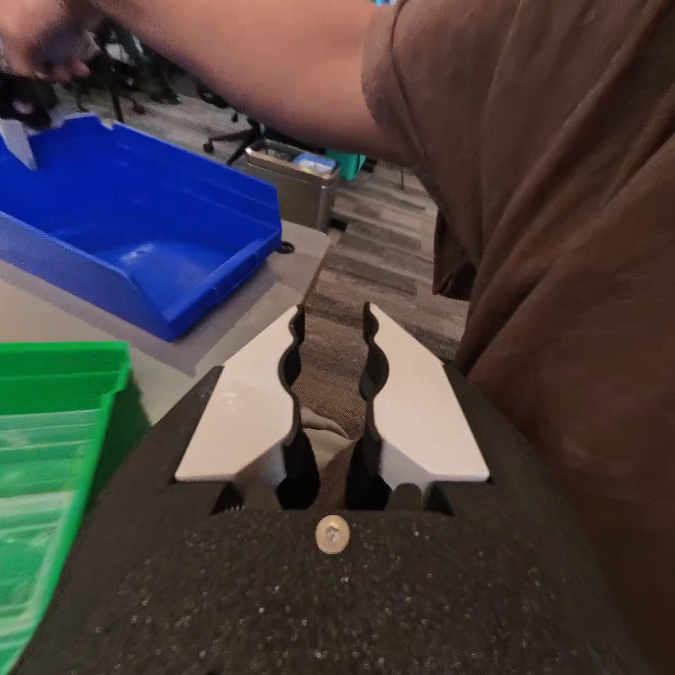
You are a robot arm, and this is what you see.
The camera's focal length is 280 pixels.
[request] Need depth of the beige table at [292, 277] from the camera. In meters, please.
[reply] 0.402 m
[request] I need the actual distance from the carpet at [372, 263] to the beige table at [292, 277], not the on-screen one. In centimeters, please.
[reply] 125.4 cm
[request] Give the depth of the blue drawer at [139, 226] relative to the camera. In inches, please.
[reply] 15.8 in
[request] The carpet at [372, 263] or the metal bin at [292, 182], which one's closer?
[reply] the metal bin
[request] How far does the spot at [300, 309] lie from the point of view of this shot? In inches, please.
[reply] 5.0 in
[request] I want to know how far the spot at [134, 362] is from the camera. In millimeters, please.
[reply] 278 mm
